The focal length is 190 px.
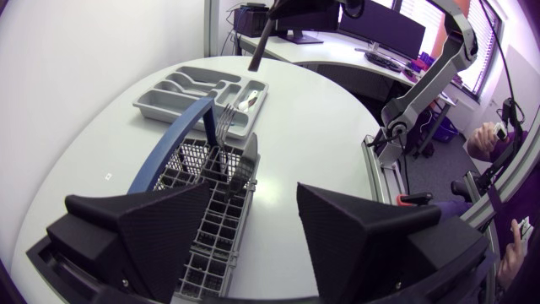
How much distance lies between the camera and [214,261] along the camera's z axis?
16.8 centimetres

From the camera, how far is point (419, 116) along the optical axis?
1.252 m

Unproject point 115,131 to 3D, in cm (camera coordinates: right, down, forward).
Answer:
(-43.9, -1.9, 44.8)

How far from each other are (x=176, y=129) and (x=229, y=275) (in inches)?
6.19

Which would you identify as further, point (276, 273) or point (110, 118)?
point (110, 118)

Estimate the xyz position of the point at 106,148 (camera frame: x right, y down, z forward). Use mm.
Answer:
(-428, 29, 399)

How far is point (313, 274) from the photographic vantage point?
0.256 metres

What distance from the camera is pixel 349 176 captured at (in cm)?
42.1

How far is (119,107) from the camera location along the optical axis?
0.530 metres

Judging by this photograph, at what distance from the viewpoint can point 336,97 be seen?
2.283 feet

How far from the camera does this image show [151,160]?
13.6cm

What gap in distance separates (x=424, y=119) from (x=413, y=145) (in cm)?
34.5

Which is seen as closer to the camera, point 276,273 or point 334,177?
point 276,273

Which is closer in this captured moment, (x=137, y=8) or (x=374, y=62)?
(x=137, y=8)

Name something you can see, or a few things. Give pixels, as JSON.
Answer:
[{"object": "fork", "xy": [224, 122]}, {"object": "basket", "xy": [213, 200]}]

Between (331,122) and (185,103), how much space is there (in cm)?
44.6

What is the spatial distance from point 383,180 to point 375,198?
0.048 m

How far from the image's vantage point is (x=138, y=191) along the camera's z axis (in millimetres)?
115
